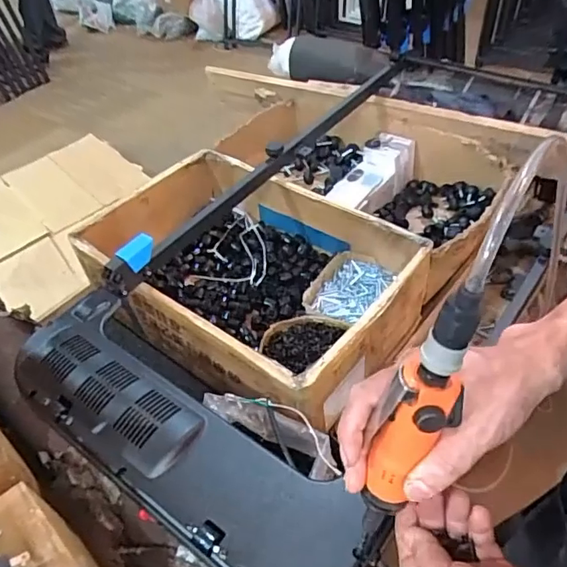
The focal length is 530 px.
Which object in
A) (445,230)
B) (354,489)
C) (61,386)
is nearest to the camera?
(354,489)

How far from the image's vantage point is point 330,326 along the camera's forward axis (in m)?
0.84

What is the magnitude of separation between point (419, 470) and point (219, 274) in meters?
0.72

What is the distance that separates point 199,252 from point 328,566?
0.72 meters

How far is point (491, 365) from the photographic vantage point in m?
0.37

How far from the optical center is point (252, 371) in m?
0.70

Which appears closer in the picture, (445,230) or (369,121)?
(445,230)

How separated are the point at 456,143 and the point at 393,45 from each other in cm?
54.0

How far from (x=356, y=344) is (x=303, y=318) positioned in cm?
15.7

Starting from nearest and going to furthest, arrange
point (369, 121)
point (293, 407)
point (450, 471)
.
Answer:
point (450, 471), point (293, 407), point (369, 121)

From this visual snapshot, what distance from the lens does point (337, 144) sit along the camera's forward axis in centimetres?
127.2

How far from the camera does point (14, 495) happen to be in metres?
0.51

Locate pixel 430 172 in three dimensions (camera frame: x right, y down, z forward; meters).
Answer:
(0.317, -0.239, 1.140)

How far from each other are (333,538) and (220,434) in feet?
0.51

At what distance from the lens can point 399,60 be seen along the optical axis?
1.19 m

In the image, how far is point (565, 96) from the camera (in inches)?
40.42

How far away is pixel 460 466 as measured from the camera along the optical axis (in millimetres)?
353

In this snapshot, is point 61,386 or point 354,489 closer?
point 354,489

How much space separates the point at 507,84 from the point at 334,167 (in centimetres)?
40.2

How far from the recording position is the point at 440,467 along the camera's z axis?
1.155 ft

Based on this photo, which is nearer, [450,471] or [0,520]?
[450,471]

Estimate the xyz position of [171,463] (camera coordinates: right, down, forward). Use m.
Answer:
(-0.115, 0.186, 0.545)

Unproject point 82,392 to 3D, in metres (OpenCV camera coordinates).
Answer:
(-0.232, 0.126, 0.613)
